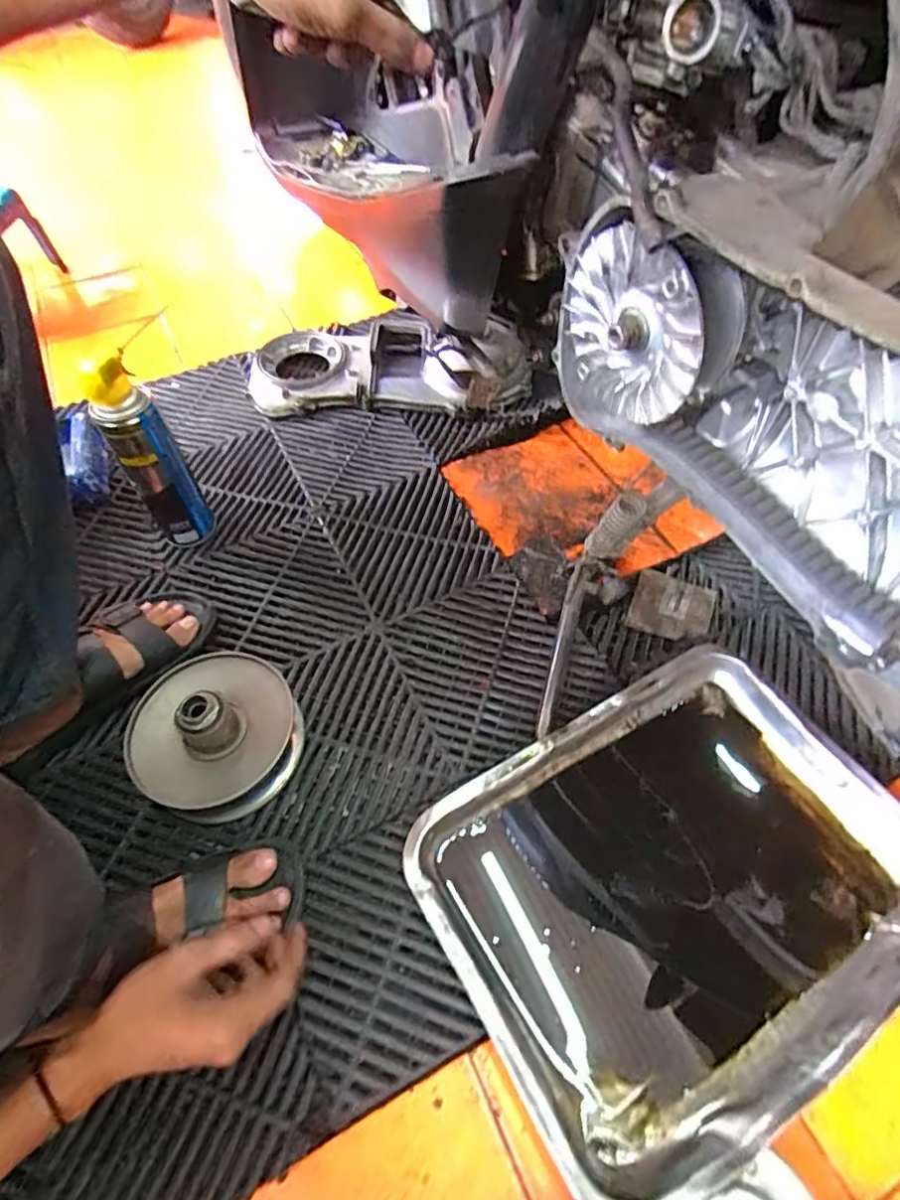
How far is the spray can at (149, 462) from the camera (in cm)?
66.6
